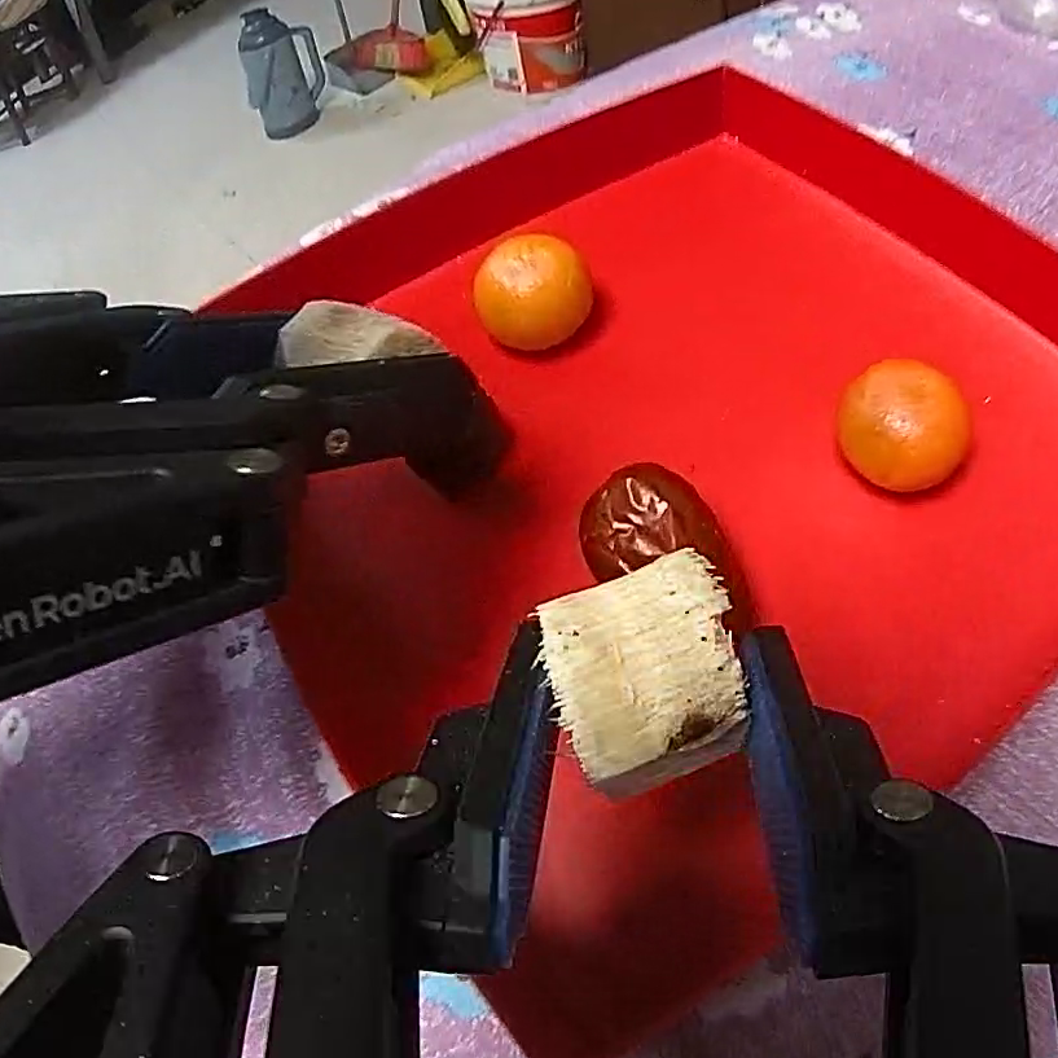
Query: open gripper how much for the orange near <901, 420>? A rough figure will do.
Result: about 34 mm
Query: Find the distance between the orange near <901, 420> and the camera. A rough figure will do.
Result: about 187 mm
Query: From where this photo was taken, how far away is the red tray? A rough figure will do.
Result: about 267 mm
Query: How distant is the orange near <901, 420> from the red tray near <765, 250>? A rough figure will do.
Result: about 102 mm
